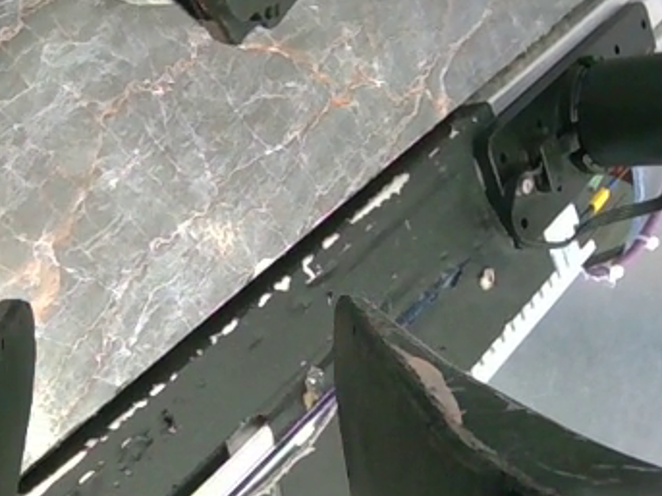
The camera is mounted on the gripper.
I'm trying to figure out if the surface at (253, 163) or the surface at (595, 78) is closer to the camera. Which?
the surface at (253, 163)
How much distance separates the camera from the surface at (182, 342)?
about 32.6 centimetres
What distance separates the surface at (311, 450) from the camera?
about 37.2 centimetres
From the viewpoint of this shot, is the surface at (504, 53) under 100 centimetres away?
yes
